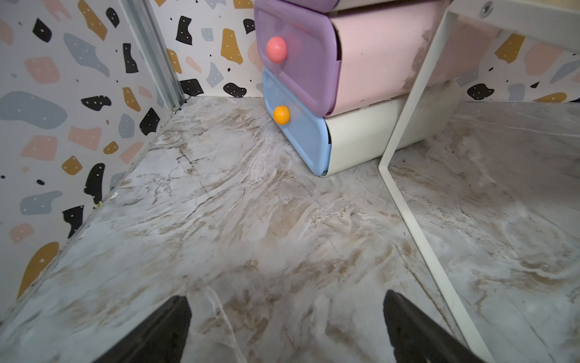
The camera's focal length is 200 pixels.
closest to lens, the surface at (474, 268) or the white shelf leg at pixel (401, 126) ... surface at (474, 268)
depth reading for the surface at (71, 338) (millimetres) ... 157
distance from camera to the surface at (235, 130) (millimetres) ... 338
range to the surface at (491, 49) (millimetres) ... 349
